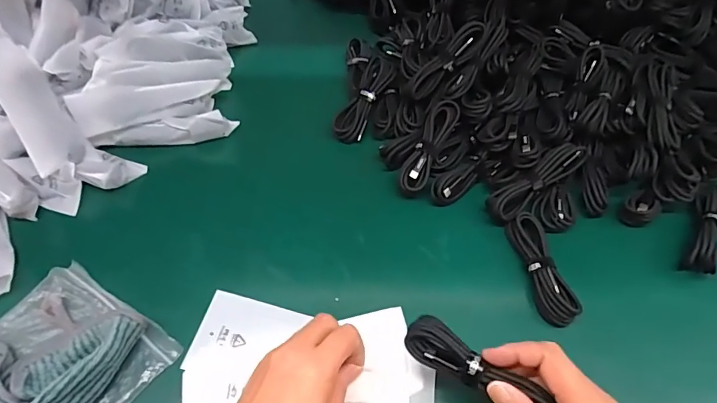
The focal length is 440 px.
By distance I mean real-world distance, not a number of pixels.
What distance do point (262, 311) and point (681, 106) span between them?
1.584 ft

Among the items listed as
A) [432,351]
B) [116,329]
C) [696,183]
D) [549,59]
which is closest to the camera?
[432,351]

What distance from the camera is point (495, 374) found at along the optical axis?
0.305 m

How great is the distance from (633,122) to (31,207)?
621mm

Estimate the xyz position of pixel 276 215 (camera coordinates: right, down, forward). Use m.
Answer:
(-0.091, 0.015, 0.492)

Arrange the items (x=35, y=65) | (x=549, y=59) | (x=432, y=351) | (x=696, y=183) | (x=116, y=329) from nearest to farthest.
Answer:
(x=432, y=351) → (x=116, y=329) → (x=696, y=183) → (x=35, y=65) → (x=549, y=59)

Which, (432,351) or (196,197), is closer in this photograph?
(432,351)

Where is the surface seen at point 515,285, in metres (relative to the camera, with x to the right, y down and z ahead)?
(0.147, 0.080, 0.417)

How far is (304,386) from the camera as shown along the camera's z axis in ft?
0.918

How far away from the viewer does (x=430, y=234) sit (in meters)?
0.447

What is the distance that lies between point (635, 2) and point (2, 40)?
0.680m

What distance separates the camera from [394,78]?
527mm

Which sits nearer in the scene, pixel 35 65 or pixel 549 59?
pixel 35 65

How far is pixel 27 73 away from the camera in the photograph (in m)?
0.462

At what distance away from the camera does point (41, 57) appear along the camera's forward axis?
48.7 centimetres

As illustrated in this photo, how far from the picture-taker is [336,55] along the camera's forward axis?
59.1 cm

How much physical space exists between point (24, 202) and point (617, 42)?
26.96 inches

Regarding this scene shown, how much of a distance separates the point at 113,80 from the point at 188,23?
0.129 metres

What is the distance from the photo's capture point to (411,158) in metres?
0.460

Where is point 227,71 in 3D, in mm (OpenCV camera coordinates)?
(-161, -160, 546)

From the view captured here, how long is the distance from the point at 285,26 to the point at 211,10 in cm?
10.0

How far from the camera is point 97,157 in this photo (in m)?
0.472

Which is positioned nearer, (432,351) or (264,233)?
(432,351)
